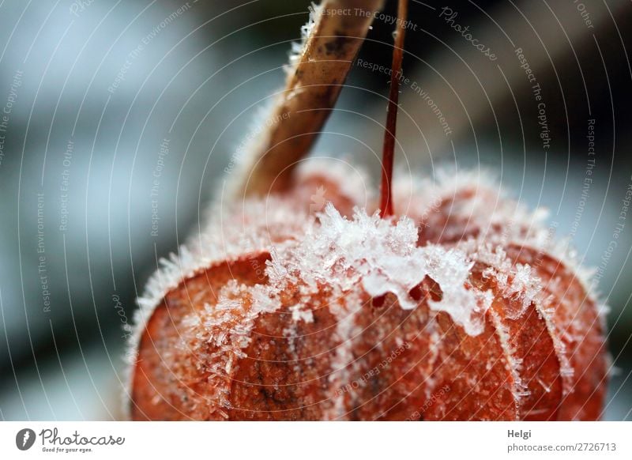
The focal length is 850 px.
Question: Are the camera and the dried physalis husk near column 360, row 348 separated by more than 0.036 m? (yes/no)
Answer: Yes

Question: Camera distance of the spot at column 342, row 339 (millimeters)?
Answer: 69 mm

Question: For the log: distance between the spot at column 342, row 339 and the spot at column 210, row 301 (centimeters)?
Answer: 1.2 cm

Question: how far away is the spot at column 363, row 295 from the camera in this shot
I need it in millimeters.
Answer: 69 mm

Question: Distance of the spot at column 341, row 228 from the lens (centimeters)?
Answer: 7.0 cm

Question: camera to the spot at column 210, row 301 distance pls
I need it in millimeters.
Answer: 73 mm

